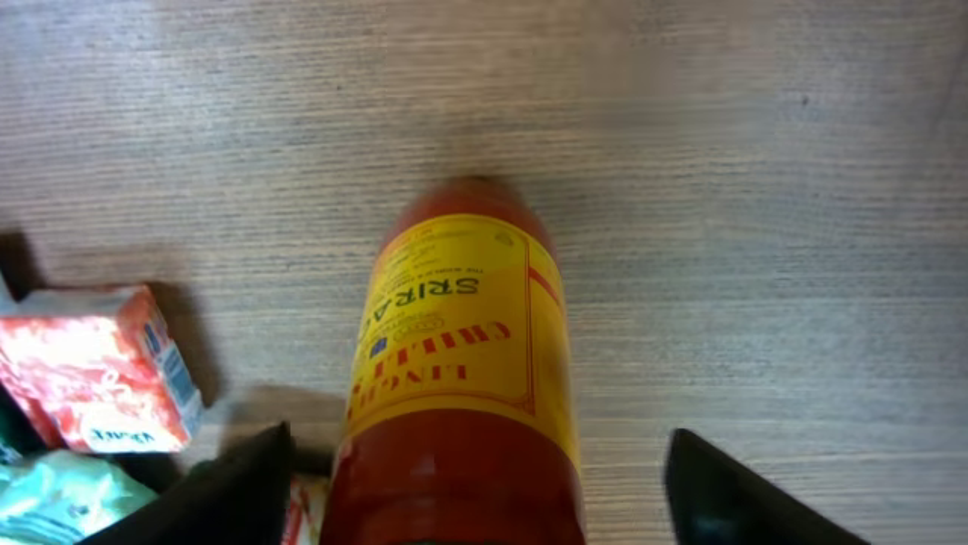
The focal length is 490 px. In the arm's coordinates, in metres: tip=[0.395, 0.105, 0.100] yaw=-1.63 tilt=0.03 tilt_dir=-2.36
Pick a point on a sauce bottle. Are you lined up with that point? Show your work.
Sauce bottle: at (459, 467)
Spot straight below the gripper: (478, 451)
Error right in the picture ≈ -0.003 m
Error up in the picture ≈ 0.008 m (measured parallel to the ground, though from here the point appears below the landing spot)
Picture right, in the arm's axes = (cos(yaw), sin(yaw)) = (cos(-1.63), sin(-1.63)) = (-0.059, -0.998)
Picture up, in the arm's axes = (-sin(yaw), cos(yaw)) = (0.998, -0.059)
Move = error right * picture right + error up * picture up = -0.003 * (-0.059, -0.998) + 0.008 * (0.998, -0.059) = (0.008, 0.003) m
Goal = tip + move = (0.395, 0.105) + (0.008, 0.003) = (0.403, 0.108) m
Distance to move = sqrt(0.008^2 + 0.003^2) = 0.009 m
Lined up (within 0.02 m)? 0.009 < 0.02, so yes
